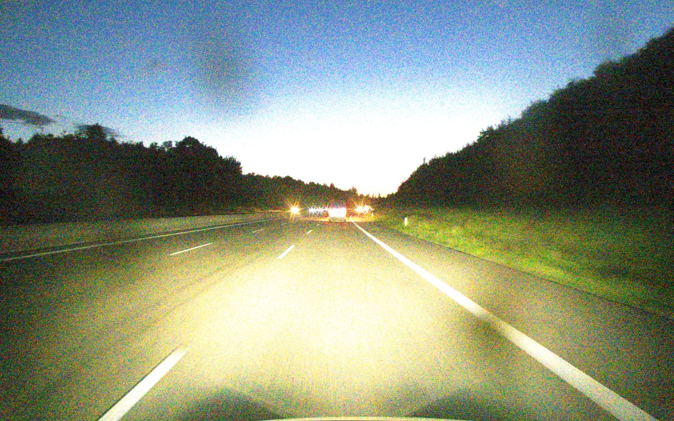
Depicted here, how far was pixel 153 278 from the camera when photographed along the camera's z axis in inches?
471

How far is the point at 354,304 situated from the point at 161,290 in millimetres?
3673

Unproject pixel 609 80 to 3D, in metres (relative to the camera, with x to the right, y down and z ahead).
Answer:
(21.39, -9.63, 45.35)

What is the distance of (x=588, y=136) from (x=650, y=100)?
4762mm

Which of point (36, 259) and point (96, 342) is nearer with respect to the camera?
point (96, 342)

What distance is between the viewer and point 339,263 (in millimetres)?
15883

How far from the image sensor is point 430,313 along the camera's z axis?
846 centimetres

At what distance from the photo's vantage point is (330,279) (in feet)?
40.2

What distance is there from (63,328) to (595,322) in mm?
7023

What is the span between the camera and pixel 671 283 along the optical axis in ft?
34.6

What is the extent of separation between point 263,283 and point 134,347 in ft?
17.0

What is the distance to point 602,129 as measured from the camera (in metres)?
35.5

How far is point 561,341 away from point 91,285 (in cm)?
836

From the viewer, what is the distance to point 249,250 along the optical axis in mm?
19888

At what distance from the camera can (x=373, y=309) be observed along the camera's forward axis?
872cm

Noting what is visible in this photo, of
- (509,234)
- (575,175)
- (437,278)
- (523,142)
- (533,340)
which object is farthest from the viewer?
(523,142)

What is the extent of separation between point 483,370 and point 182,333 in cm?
353

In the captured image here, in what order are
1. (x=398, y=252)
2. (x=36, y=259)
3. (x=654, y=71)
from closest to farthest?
(x=36, y=259)
(x=398, y=252)
(x=654, y=71)

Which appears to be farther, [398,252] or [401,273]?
[398,252]

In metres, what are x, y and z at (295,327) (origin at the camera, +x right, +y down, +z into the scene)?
(-0.61, 1.48, 7.31)

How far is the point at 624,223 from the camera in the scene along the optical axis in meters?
18.0

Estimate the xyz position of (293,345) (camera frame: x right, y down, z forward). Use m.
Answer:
(-0.55, 1.47, 6.31)

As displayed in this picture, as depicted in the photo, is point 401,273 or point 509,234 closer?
point 401,273
